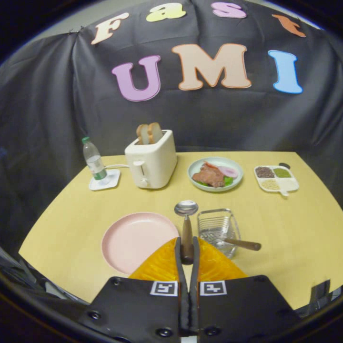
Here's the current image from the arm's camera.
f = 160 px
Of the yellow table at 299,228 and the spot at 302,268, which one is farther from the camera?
The yellow table at 299,228.
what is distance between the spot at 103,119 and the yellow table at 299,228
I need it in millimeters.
1134 mm.
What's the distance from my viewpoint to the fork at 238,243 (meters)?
0.210 m.
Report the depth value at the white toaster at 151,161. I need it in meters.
0.491 m.
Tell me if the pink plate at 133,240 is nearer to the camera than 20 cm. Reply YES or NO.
NO.
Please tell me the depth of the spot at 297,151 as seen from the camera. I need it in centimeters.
65.8 cm.
